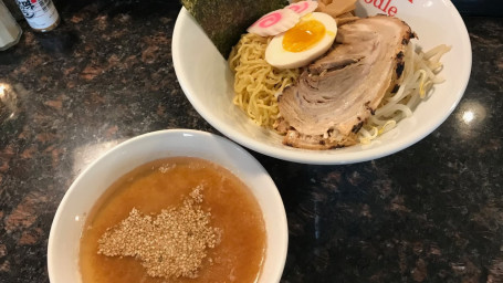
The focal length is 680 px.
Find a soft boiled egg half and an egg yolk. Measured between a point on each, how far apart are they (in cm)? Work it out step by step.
Soft boiled egg half: pixel (302, 41), depth ≈ 47.7 cm
Egg yolk: pixel (303, 35), depth ≈ 47.8 cm
Difference across the image ≈ 0.4 cm
Depth difference = 47.8 - 47.7 = 0.1 cm
Distance = sqrt(difference across the image^2 + depth difference^2) = sqrt(0.4^2 + 0.1^2) = 0.4 cm
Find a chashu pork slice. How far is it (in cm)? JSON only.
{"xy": [344, 84], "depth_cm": 46.5}
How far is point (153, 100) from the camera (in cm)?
53.9
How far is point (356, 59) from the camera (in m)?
0.466
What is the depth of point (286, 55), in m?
0.475
